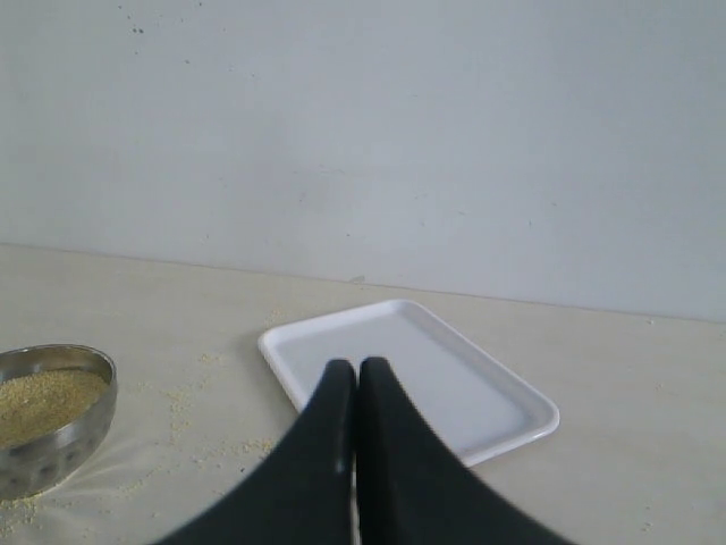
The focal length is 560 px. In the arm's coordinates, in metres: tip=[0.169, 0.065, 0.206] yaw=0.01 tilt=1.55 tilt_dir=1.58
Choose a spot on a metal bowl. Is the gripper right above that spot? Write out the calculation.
Metal bowl: at (34, 466)
Spot straight below the gripper: below the picture
Offset right in the picture ≈ -0.214 m
Offset up in the picture ≈ 0.193 m
Picture right, in the arm's axes = (cos(yaw), sin(yaw)) = (cos(0.01), sin(0.01)) = (1.000, 0.010)
Picture up, in the arm's axes = (-sin(yaw), cos(yaw)) = (-0.010, 1.000)
Move = offset right * picture right + offset up * picture up = -0.214 * (1.000, 0.010) + 0.193 * (-0.010, 1.000) = (-0.216, 0.191) m
Target = tip + move = (0.169, 0.065) + (-0.216, 0.191) = (-0.047, 0.256) m
Distance to move = sqrt((-0.216)^2 + 0.191^2) = 0.288 m
Lined up (within 0.02 m)? 0.288 >= 0.02, so no
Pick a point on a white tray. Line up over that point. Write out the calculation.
White tray: at (480, 408)
Spot straight below the gripper: below the picture
Offset right in the picture ≈ 0.101 m
Offset up in the picture ≈ 0.301 m
Picture right, in the arm's axes = (cos(yaw), sin(yaw)) = (cos(0.01), sin(0.01)) = (1.000, 0.010)
Picture up, in the arm's axes = (-sin(yaw), cos(yaw)) = (-0.010, 1.000)
Move = offset right * picture right + offset up * picture up = 0.101 * (1.000, 0.010) + 0.301 * (-0.010, 1.000) = (0.098, 0.302) m
Target = tip + move = (0.169, 0.065) + (0.098, 0.302) = (0.267, 0.367) m
Distance to move = sqrt(0.098^2 + 0.302^2) = 0.318 m
Lined up before the move (within 0.02 m)? 0.318 >= 0.02, so no
